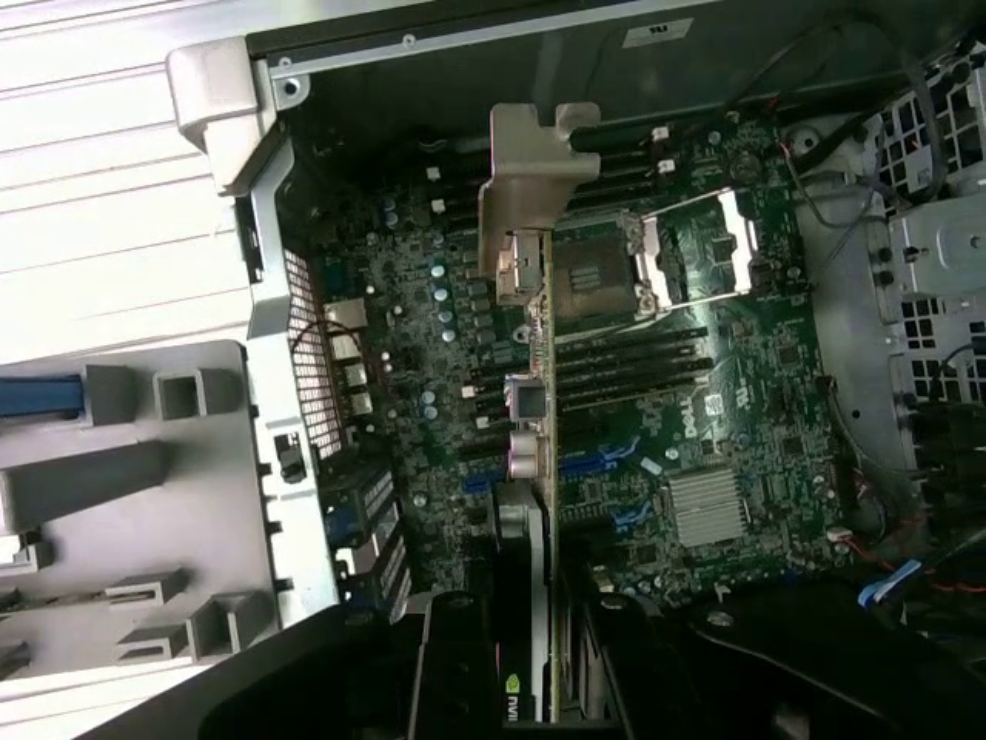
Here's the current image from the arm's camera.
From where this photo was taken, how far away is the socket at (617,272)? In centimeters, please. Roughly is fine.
About 39cm from the camera.
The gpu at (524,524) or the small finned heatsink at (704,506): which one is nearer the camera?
The nearer one is the gpu.
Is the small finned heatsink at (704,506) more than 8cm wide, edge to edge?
no
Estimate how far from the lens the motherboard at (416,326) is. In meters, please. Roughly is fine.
It's roughly 0.39m from the lens.
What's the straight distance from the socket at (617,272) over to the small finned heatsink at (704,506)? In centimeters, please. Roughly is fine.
~16cm
